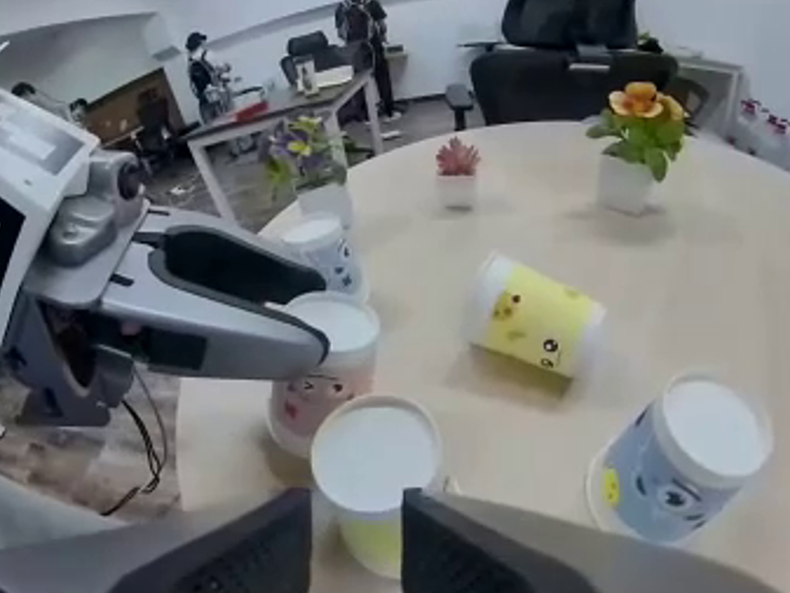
- Do you know how wide the yellow cup near 526,317 is?
- 0.057 metres
- Please tell me whether the white cup near 376,451 or the yellow cup near 526,317 is farther from the camera.
- The yellow cup
- For the log: distance between the yellow cup near 526,317 and the white cup near 376,451?
- 0.133 metres
